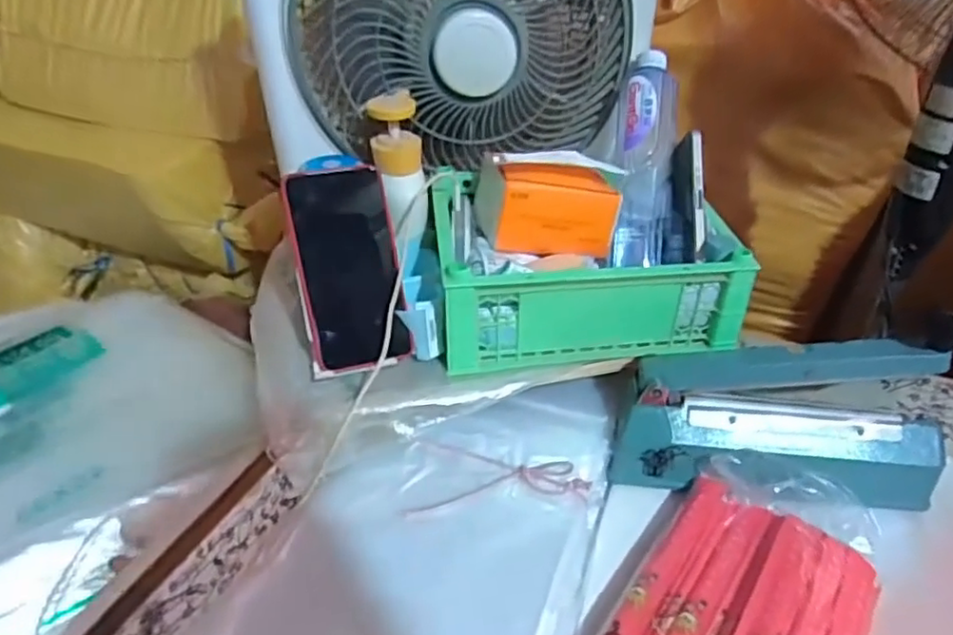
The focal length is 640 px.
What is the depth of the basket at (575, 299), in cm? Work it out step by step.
Opposite edges: (440, 279), (752, 252)
Real span ≈ 31.2 cm
Span in pixels = √((752 - 440)² + (279 - 252)²) = 313 px
Depth = focal length × real span / span in pixels = 640 × 31.2 / 313 = 63.8 cm
